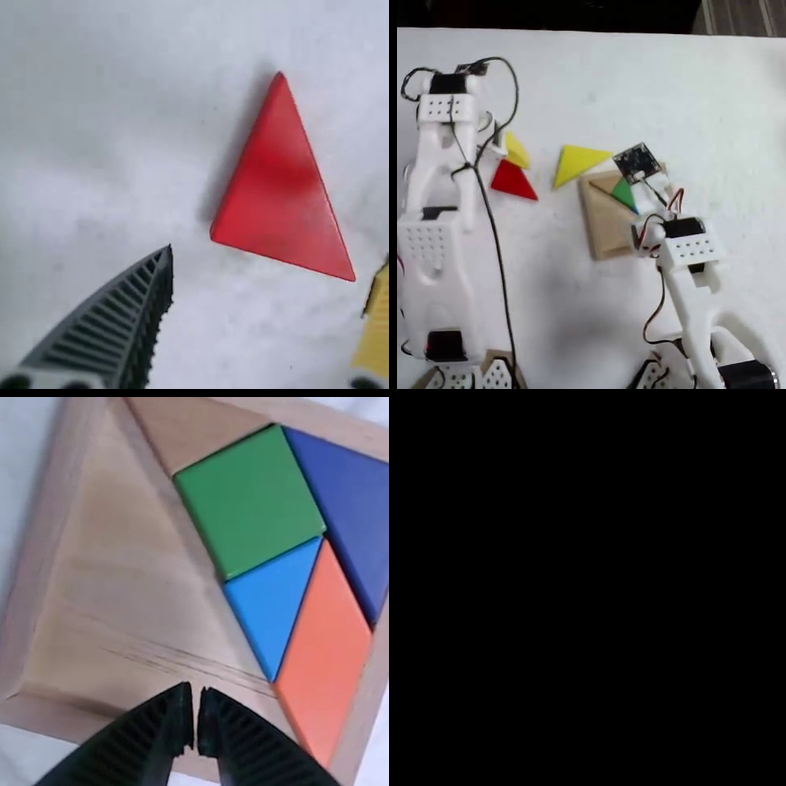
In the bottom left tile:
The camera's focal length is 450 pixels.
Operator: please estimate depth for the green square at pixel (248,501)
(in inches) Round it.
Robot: Approximately 5 in
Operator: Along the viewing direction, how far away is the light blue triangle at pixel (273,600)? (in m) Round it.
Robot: Approximately 0.13 m
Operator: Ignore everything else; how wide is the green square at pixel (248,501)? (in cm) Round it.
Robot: Approximately 3 cm
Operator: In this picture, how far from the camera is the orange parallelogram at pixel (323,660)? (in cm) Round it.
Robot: Approximately 14 cm
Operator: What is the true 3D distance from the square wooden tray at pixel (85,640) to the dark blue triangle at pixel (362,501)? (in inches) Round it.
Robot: Approximately 4 in
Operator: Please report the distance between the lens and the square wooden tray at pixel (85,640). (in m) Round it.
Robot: Approximately 0.14 m
